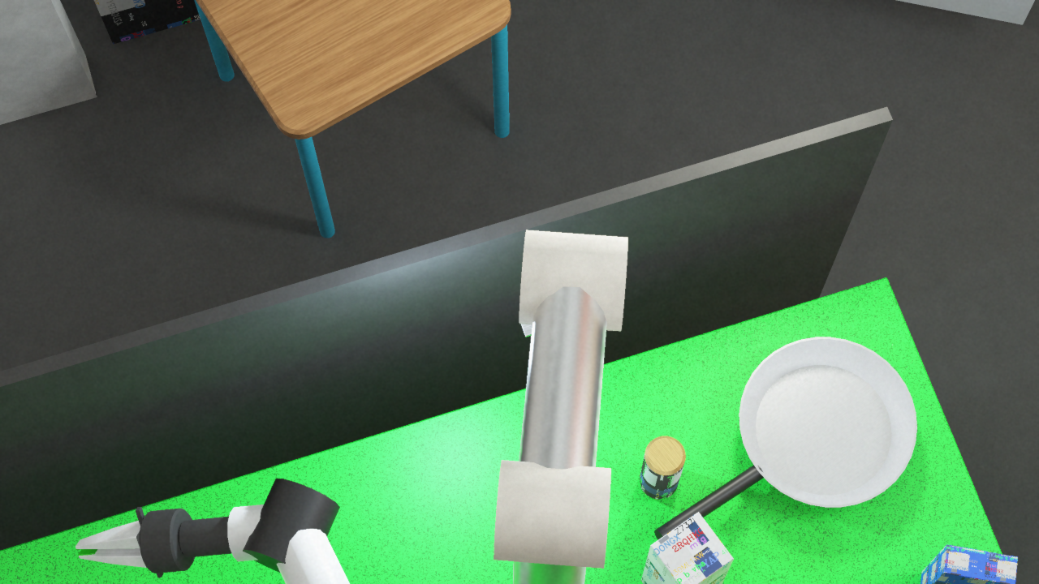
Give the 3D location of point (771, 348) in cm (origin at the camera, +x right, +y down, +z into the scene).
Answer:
(35.1, 7.9, 266.5)

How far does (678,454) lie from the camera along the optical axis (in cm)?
247.4

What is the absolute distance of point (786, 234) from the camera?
2.797 meters

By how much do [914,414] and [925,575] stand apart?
8.57 inches

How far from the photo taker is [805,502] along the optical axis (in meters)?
2.542

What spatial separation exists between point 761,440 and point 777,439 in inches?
0.84

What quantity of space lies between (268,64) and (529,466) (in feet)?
4.513

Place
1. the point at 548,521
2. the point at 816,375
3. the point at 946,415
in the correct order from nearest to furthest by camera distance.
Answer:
1. the point at 548,521
2. the point at 816,375
3. the point at 946,415

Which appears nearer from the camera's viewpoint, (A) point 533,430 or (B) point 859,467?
(A) point 533,430

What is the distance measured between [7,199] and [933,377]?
5.664 ft

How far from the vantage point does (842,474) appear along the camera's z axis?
8.523ft

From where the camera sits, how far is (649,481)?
2.521 meters

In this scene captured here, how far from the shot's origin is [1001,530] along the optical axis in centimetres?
332.5

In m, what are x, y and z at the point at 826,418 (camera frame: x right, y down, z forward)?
(0.422, 0.173, 2.625)

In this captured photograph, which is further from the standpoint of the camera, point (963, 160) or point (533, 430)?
point (963, 160)

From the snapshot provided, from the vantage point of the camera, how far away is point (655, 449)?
2476mm

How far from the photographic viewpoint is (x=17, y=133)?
3.598 metres
